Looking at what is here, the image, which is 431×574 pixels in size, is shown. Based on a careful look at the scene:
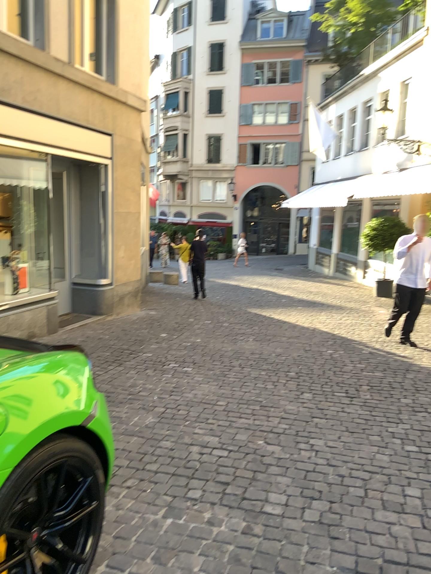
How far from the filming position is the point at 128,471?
9.36 feet

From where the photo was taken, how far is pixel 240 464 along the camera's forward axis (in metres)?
2.99

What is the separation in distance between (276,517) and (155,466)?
33.5 inches

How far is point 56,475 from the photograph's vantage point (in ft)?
5.63

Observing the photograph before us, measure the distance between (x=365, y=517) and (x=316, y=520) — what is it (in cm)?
26

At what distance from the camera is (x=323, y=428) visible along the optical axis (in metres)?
3.65

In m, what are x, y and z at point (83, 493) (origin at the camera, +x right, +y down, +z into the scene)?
(-0.52, 0.85, 1.90)

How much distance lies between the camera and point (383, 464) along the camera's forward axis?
3016 millimetres

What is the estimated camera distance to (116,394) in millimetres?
4062

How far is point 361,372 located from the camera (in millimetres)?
4855

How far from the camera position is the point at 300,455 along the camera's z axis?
3.16 meters

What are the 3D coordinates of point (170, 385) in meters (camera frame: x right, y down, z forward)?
(-0.40, 0.95, 4.32)

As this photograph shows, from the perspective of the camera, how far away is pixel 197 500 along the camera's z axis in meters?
2.56

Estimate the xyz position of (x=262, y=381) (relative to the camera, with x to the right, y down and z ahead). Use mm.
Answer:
(457, 957, 4555)

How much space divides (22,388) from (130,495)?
132 cm
